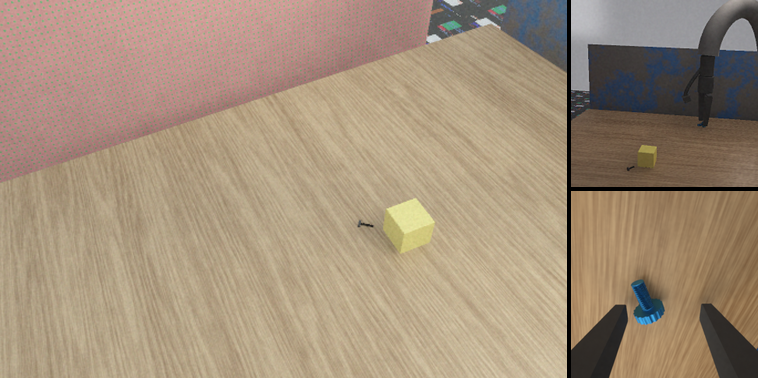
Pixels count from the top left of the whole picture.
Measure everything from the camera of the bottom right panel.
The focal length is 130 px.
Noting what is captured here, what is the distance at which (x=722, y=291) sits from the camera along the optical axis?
113 mm

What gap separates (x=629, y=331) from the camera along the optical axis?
0.436 ft

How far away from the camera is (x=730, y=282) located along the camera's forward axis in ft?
0.360

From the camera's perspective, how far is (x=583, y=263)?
0.103 m

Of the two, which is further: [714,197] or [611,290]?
[611,290]

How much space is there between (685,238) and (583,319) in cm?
11.5

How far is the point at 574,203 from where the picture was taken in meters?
0.086

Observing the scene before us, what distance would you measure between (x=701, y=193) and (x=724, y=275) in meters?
0.060

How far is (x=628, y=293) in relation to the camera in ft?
0.374

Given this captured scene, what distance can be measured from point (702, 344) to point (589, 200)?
0.155 metres

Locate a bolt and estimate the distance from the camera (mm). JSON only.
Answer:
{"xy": [646, 305], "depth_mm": 100}

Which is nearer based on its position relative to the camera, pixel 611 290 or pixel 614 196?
pixel 614 196

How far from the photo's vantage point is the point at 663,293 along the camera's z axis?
114 millimetres

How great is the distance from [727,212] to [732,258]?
32mm

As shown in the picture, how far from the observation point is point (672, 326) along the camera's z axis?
0.130 m

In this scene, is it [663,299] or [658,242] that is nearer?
[658,242]

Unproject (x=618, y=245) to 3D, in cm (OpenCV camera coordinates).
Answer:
(-3.3, -2.8, 9.7)

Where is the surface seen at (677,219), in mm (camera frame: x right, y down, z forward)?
(9, -44, 89)
